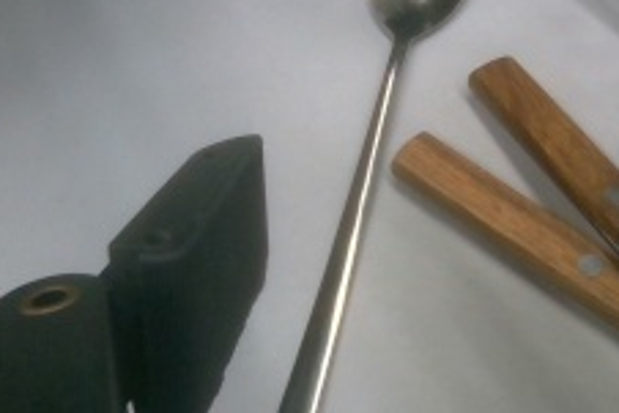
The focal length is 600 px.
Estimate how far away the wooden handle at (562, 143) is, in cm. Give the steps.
Real span ≈ 1.4 cm
Endpoints: (541, 162), (578, 130)
Apparent span = √((578 − 541)² + (162 − 130)²) = 49 px
Depth = focal length × real span ÷ apparent span = 600 × 1.4 ÷ 49 = 17.1 cm
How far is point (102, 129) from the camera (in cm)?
20.6
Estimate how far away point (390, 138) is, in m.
0.188
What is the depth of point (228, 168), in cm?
8.7
